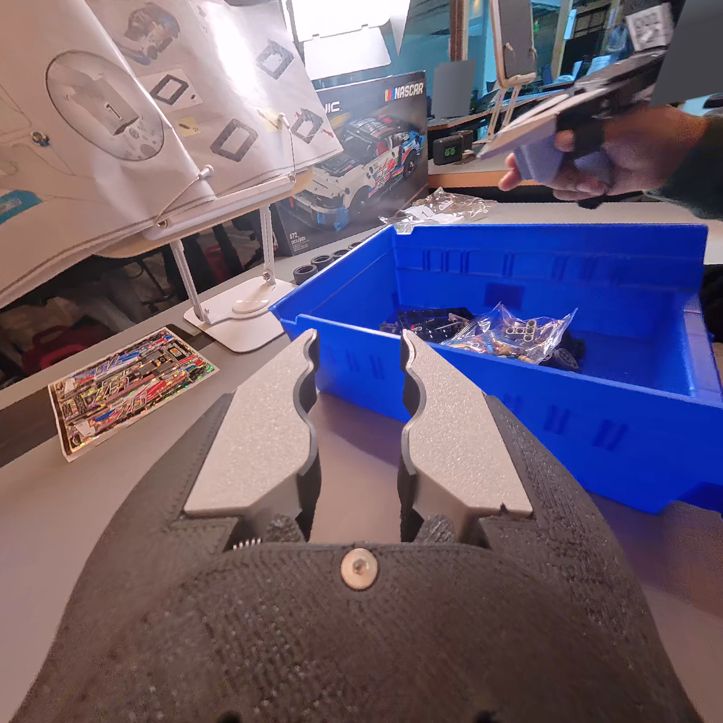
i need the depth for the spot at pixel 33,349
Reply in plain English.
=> Looking through the camera, the spot at pixel 33,349 is about 61.9 in away.
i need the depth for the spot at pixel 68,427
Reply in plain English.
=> Looking through the camera, the spot at pixel 68,427 is about 13.1 in away.
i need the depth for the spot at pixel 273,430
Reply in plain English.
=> Looking through the camera, the spot at pixel 273,430 is about 3.2 in away.
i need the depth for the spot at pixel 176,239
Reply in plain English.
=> Looking through the camera, the spot at pixel 176,239 is about 13.5 in away.
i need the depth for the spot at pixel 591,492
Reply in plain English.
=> Looking through the camera, the spot at pixel 591,492 is about 7.7 in away.
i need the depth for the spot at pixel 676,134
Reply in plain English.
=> Looking through the camera, the spot at pixel 676,134 is about 10.3 in away.
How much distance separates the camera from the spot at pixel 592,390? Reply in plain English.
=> From the look of it, the spot at pixel 592,390 is 5.6 in from the camera.
